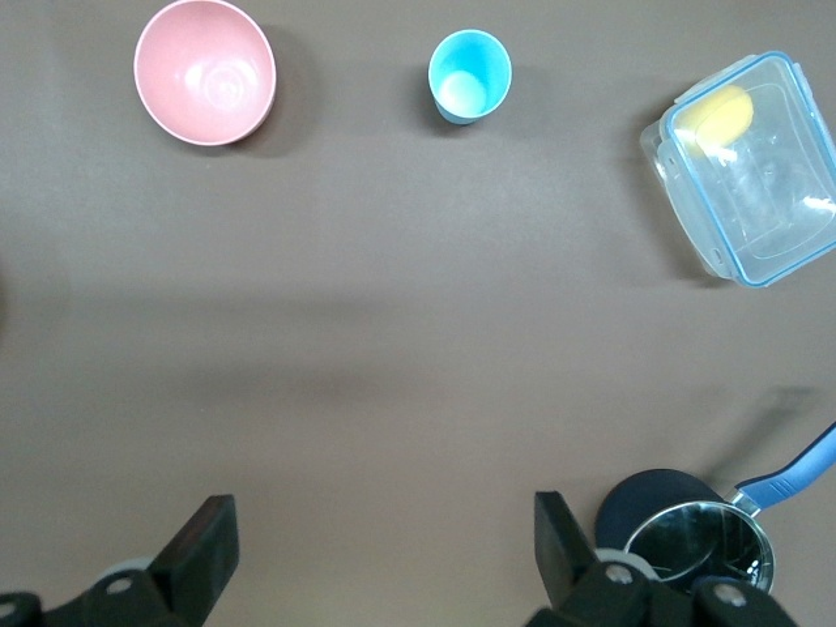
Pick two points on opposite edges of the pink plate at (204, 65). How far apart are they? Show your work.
Actual size ≈ 13.7 cm
Opposite edges: (135, 72), (274, 72)
Size in the image = 274 - 135 = 139 px
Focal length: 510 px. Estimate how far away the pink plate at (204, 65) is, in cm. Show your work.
Depth = focal length × actual size / size in the image = 510 × 13.7 / 139 = 50.3 cm
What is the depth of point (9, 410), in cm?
58.7
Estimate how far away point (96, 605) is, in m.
0.097
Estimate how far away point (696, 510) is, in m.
0.554
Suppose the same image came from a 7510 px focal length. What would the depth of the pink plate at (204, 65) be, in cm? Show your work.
Depth = focal length × actual size / size in the image = 7510 × 13.7 / 139 = 740.2 cm
